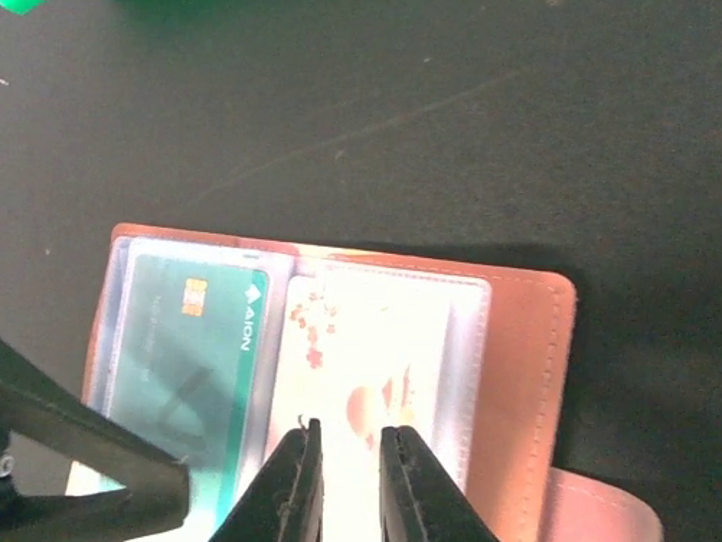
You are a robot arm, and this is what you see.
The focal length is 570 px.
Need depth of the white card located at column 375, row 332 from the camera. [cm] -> Around 13.9 centimetres
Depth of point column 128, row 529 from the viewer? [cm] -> Around 14.1 centimetres
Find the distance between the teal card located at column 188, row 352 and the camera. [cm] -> Around 16.7 centimetres
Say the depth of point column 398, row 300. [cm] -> Around 13.7 centimetres
